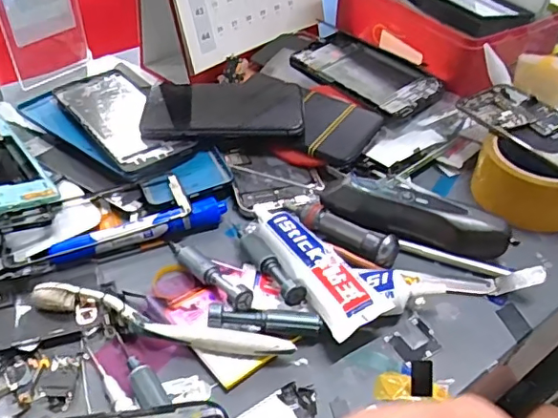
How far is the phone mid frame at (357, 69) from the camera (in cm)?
55.7
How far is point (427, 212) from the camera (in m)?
0.403
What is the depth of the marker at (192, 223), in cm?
42.0
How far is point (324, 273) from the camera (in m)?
0.377
